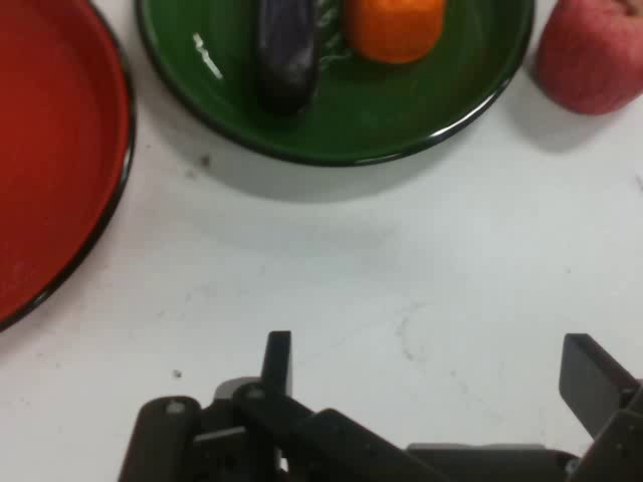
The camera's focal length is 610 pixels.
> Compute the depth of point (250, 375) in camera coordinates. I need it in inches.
12.2 inches
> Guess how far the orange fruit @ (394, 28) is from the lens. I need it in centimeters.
32.5 centimeters
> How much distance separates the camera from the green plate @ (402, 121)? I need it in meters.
0.340 meters
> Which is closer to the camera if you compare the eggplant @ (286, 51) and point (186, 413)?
Point (186, 413)
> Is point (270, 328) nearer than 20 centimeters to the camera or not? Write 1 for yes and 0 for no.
0
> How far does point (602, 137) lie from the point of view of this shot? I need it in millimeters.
344 millimeters
